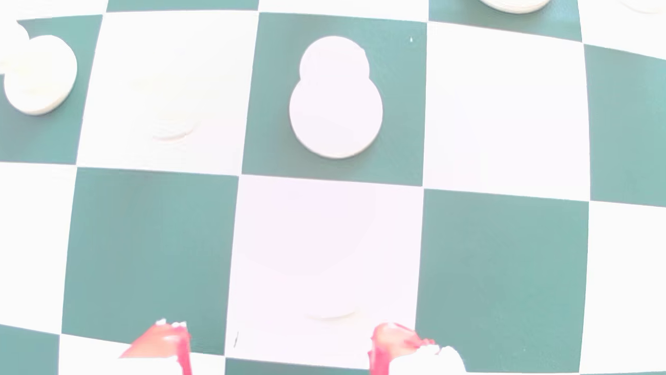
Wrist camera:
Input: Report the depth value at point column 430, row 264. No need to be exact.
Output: It's roughly 129 mm from the lens.
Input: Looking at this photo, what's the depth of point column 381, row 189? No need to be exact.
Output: 132 mm or so.
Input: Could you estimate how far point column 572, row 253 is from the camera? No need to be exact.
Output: 129 mm from the camera.
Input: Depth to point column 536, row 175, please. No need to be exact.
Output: Close to 132 mm.
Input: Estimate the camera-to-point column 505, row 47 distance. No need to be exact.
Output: Roughly 137 mm from the viewpoint.
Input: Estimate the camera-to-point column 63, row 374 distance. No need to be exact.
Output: Maybe 125 mm.
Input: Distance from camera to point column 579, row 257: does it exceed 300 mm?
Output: No
